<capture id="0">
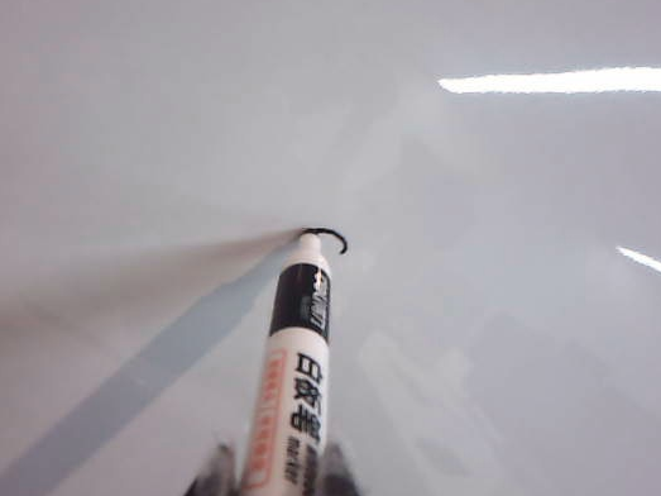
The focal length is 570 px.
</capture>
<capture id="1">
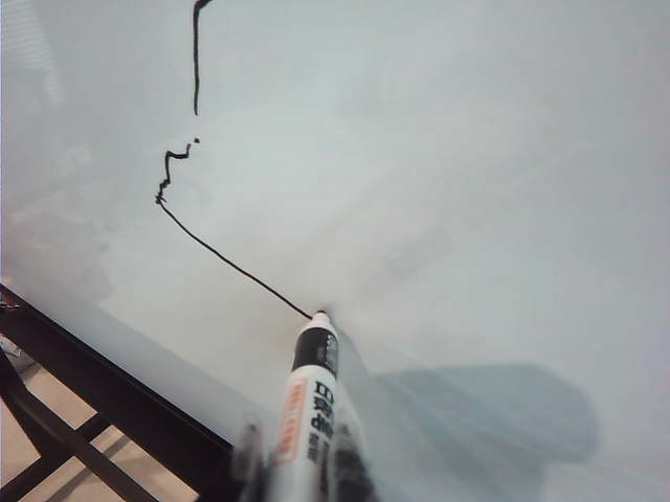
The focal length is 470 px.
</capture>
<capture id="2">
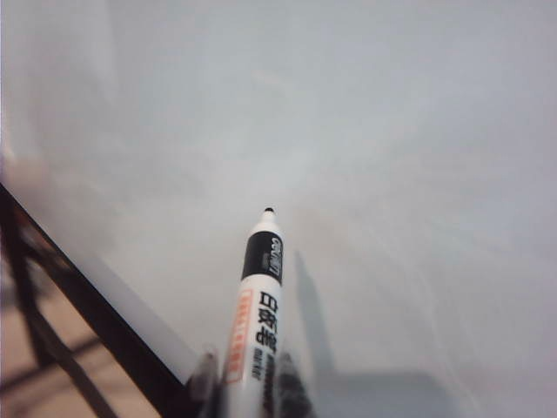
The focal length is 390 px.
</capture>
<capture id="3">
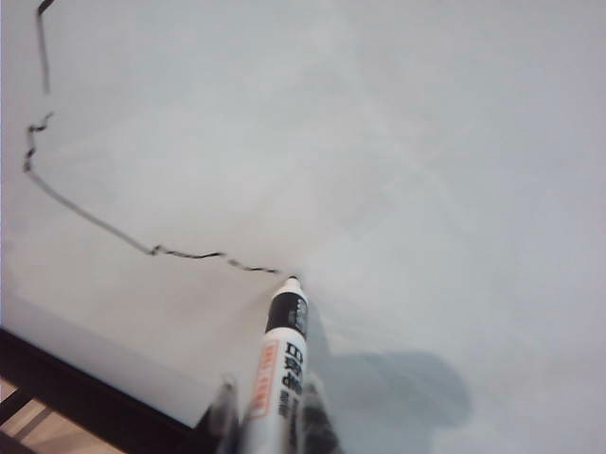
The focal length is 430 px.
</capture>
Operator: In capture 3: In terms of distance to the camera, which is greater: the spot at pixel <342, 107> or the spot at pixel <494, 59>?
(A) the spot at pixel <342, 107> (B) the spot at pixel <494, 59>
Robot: (A) the spot at pixel <342, 107>
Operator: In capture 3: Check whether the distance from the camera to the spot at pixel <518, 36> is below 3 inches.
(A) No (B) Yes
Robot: (A) No
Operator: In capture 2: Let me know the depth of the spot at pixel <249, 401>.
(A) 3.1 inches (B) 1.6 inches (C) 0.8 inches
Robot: (A) 3.1 inches
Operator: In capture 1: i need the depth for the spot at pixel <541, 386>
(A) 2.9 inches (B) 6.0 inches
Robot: (B) 6.0 inches
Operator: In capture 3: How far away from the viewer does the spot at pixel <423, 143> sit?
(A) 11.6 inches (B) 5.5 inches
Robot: (B) 5.5 inches
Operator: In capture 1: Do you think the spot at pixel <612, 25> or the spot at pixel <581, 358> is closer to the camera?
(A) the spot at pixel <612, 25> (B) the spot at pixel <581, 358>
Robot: (A) the spot at pixel <612, 25>
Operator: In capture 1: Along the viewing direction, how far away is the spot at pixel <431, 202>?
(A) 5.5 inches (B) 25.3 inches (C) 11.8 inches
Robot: (A) 5.5 inches
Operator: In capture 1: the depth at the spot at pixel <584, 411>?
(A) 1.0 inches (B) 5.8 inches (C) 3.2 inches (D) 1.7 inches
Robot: (B) 5.8 inches
